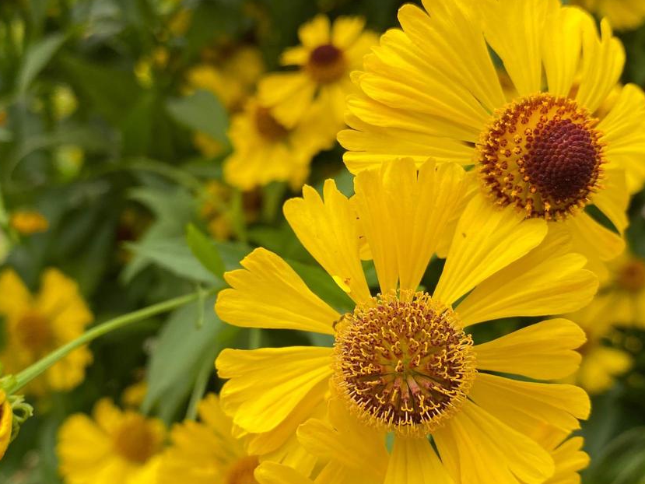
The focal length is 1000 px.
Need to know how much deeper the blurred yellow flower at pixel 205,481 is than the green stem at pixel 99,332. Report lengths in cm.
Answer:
3.9 cm
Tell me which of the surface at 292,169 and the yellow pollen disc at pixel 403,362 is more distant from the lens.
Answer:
The surface at 292,169
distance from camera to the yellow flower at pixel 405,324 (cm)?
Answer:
13.9 cm
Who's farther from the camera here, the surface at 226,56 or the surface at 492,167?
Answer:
The surface at 226,56
